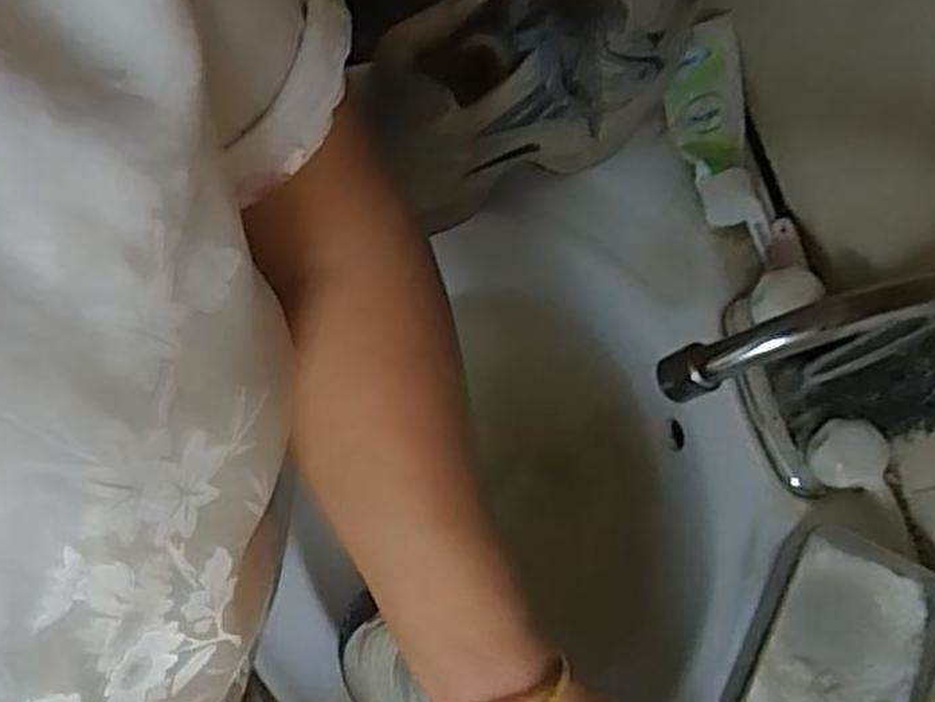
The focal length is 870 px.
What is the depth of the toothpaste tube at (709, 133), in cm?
58.8
